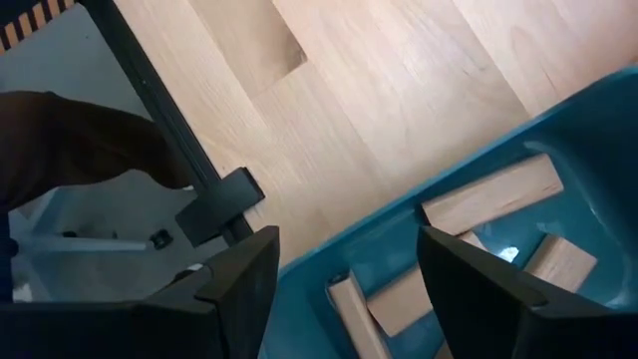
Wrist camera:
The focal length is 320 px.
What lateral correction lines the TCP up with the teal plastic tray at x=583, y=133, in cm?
right 12.9
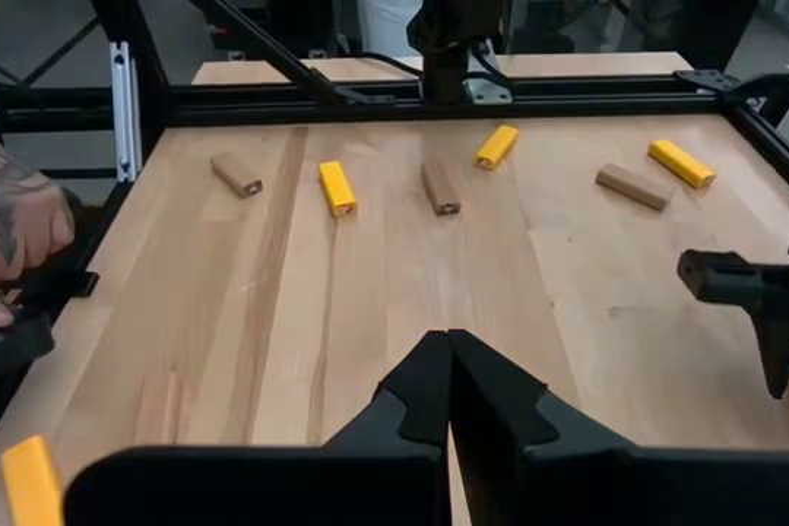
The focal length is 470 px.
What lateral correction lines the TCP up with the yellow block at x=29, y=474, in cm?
left 24.5
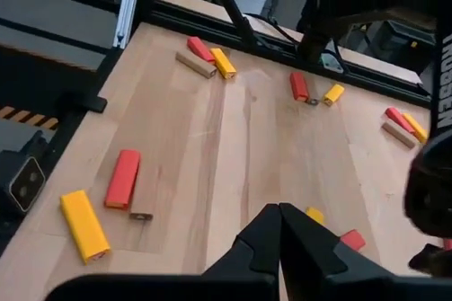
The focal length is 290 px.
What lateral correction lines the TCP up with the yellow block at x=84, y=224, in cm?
left 17.6
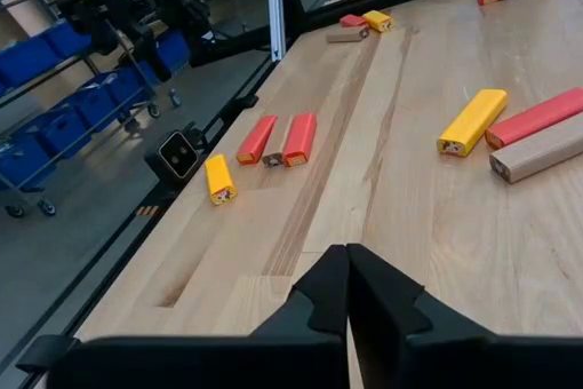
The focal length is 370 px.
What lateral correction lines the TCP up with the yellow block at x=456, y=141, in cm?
right 9.9
